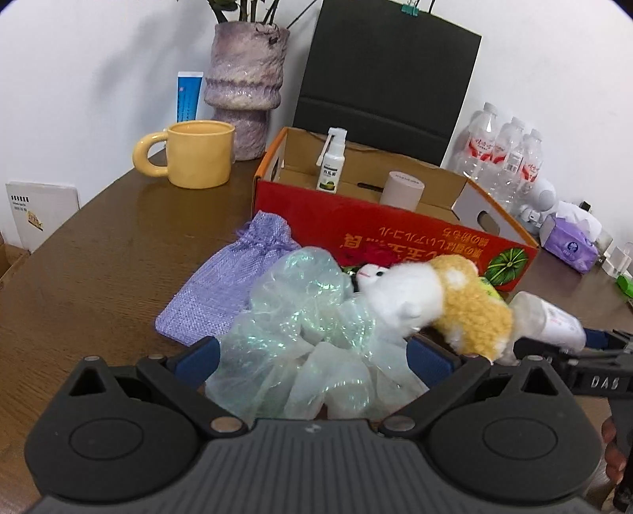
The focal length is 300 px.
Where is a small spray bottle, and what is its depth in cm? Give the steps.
Pixel: (330, 161)
Edge pixels: (319, 156), (344, 163)
Size in pixels = √((344 - 319)² + (163 - 156)²) = 26 px
Physical size ≈ 3.4 cm
Distance from the camera = focal length · physical size / size in pixels = 300 · 3.4 / 26 = 39.2 cm
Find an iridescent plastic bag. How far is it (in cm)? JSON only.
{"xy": [308, 346], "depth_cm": 15.2}
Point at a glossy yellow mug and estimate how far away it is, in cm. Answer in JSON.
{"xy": [198, 147], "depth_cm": 32.6}
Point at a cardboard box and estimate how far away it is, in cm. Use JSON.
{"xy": [469, 213], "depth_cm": 43.7}
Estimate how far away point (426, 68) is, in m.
0.35
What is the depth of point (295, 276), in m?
0.18
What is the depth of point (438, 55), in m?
0.34
